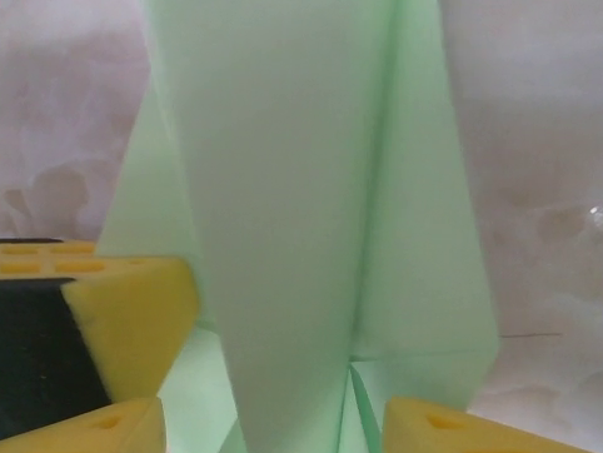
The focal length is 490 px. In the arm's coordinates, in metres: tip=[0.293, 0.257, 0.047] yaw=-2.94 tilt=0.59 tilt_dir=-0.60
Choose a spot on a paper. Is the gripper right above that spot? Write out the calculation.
Paper: at (294, 163)
Going straight down, the gripper lands at: (313, 385)
Error right in the image ≈ -0.003 m
Error up in the image ≈ 0.050 m
Image right, in the arm's axes = (cos(yaw), sin(yaw)) = (cos(-2.94), sin(-2.94)) = (-0.980, -0.200)
Image up, in the arm's axes = (-sin(yaw), cos(yaw)) = (0.200, -0.980)
Move = error right × image right + error up × image up = -0.003 × (-0.980, -0.200) + 0.050 × (0.200, -0.980) = (0.013, -0.048) m
Target = tip + move = (0.293, 0.257) + (0.013, -0.048) = (0.306, 0.209) m
Length of the move = √(0.013² + (-0.048)²) = 0.050 m
Lined up (within 0.02 m)? 0.050 ≥ 0.02, so no
